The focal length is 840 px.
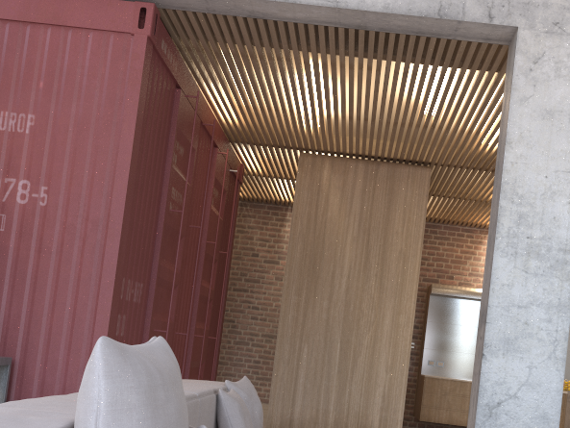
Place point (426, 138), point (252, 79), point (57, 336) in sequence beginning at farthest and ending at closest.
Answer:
1. point (426, 138)
2. point (252, 79)
3. point (57, 336)

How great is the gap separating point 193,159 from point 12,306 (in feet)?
8.17

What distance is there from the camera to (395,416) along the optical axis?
8975 millimetres

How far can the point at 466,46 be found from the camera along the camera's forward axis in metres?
6.48

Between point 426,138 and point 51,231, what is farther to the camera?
point 426,138

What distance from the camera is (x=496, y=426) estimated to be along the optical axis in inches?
202

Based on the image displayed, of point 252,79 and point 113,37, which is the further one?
point 252,79

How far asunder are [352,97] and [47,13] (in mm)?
2720

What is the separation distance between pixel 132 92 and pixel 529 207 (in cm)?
272

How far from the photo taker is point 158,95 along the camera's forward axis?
6.36 metres

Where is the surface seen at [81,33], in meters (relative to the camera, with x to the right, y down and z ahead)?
(-1.36, -1.20, 5.91)

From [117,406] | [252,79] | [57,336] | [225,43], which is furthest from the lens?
[252,79]

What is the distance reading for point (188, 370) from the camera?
8386 millimetres

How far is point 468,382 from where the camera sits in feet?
38.7

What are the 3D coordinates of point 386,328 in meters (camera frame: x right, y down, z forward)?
(1.12, 1.25, 9.15)

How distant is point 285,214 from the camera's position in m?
13.5

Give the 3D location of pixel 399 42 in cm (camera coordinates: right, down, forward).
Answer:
(82, -121, 613)

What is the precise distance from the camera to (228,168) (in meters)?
9.48

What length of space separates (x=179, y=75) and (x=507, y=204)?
288 cm

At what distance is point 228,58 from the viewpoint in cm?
696

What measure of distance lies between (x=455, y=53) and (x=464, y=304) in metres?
6.81

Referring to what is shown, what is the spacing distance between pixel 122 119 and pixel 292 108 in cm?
260

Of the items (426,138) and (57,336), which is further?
(426,138)
